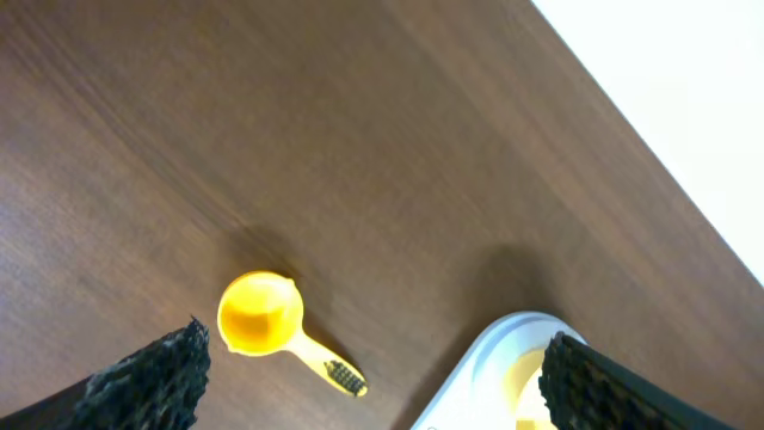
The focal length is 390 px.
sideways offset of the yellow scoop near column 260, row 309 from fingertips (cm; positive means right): -10
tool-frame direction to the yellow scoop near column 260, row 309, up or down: down
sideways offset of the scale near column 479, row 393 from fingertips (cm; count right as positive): 9
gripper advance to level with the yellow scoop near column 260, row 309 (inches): 7
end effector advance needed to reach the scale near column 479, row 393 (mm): 174
